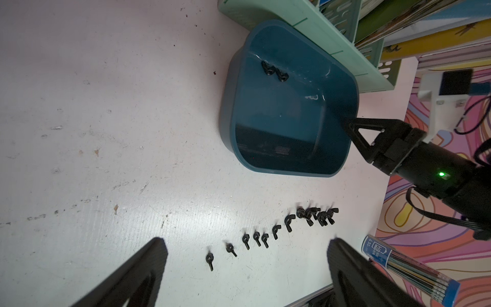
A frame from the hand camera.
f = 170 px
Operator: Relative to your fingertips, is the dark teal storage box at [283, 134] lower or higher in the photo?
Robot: The dark teal storage box at [283, 134] is higher in the photo.
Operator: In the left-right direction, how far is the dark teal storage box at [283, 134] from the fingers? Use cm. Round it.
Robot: Roughly 7 cm to the right.
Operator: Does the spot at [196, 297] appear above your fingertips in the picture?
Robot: No.
